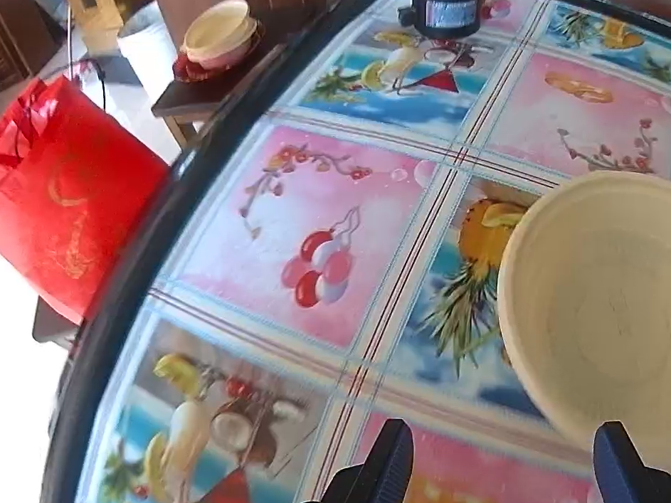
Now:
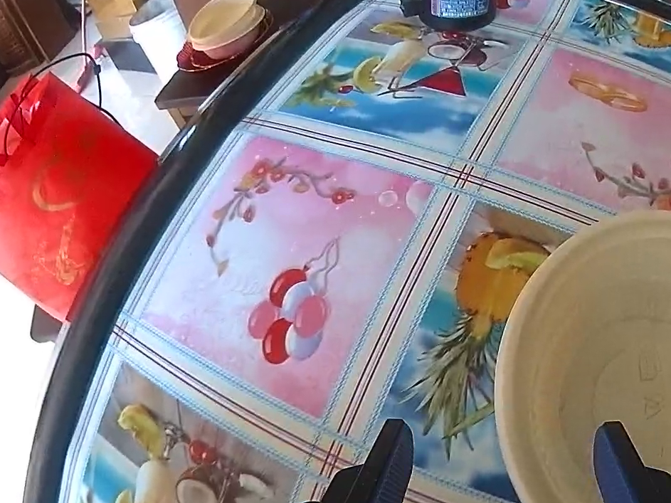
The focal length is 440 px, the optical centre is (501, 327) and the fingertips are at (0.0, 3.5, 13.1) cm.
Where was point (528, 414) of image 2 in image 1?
[523, 339]
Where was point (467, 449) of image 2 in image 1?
[474, 367]
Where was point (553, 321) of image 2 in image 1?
[537, 263]
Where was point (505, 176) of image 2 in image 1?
[495, 156]
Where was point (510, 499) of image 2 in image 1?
[512, 406]
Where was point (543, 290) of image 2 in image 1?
[527, 238]
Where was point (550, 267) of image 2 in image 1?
[530, 218]
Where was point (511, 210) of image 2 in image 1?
[501, 181]
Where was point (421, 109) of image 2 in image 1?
[422, 104]
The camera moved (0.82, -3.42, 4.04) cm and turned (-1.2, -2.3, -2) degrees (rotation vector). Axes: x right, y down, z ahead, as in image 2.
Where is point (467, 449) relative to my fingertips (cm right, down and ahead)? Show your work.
Same point in image 1: (474, 367)
Lens distortion: small
Without the rotation = (474, 367) rotated by (1.2, 2.3, 2) degrees = (491, 357)
Shift in y = 357 - 449 = -92 px
Pixels from centre = 357 - 327 = 30 px
Depth = (focal length * move down - pixels from centre * move ahead) / shift = (440 * (-3.42) - 30 * 4.04) / (-92) = (-1504.8 - 121.2) / (-92) = -1626 / (-92) = 17.7 cm
Right of the camera = (x - centre x) * depth / focal length = (467 - 501) * 17.7 / 440 = -1.4 cm
Down from the camera = (y - centre y) * depth / focal length = (449 - 327) * 17.7 / 440 = 4.9 cm
Offset = (right, down, depth) - fingertips = (-1.4, 4.9, 17.7) - (0.0, 3.5, 13.1) = (-1.4, 1.4, 4.6) cm
Between the fingers? no
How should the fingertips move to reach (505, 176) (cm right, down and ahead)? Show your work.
Same point in image 1: (495, 156)
Lens distortion: too large to triangulate
Depth by eye ~ 21.5 cm
Right of the camera ~ 0.2 cm
Down from the camera ~ -7.7 cm
Offset = (right, down, depth) - fingertips = (0.2, -7.7, 21.5) - (0.0, 3.5, 13.1) = (0.2, -11.2, 8.4) cm
Between the fingers? no
